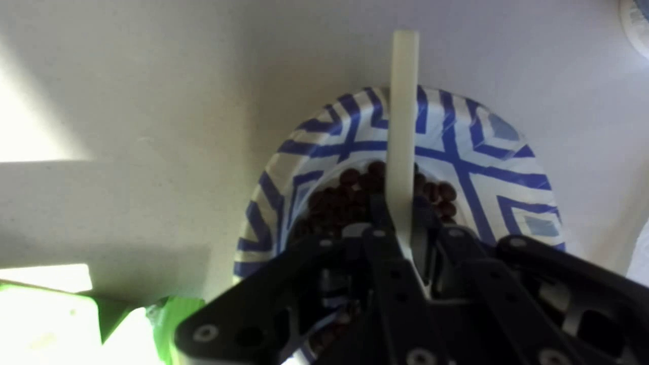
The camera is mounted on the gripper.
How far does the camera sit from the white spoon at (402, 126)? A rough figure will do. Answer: ~15cm
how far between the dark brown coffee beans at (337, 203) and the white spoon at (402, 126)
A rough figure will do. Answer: ~5cm
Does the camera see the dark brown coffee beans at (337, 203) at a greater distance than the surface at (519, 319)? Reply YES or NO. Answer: YES
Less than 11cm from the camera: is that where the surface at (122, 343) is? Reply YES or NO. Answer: NO
